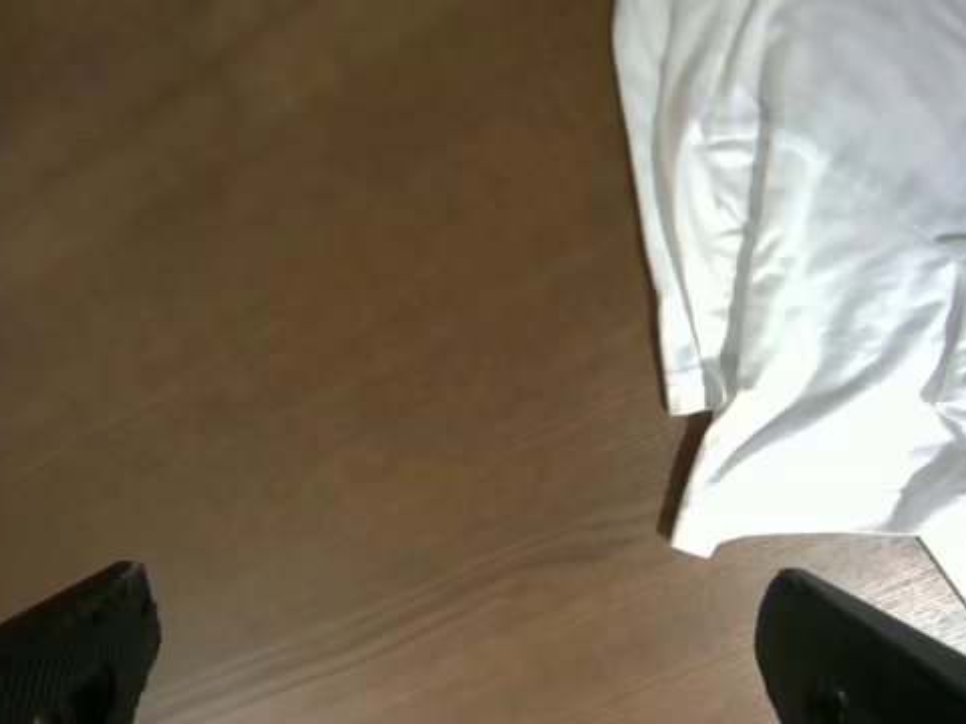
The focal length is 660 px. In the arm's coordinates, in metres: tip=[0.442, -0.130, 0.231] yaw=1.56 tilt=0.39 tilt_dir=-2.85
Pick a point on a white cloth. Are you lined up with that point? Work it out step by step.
White cloth: at (868, 133)
Where the gripper would land: (516, 401)
Error right in the image ≈ 0.157 m
Error up in the image ≈ 0.126 m
Image right, in the arm's axes = (cos(yaw), sin(yaw)) = (cos(1.56), sin(1.56)) = (0.011, 1.000)
Image up, in the arm's axes = (-sin(yaw), cos(yaw)) = (-1.000, 0.011)
Move = error right · image right + error up · image up = 0.157 · (0.011, 1.000) + 0.126 · (-1.000, 0.011) = (-0.124, 0.158) m
New position = tip + move = (0.442, -0.130) + (-0.124, 0.158) = (0.318, 0.028) m
Distance to move = √((-0.124)² + 0.158²) = 0.201 m
Lined up (within 0.02 m)? 0.201 ≥ 0.02, so no
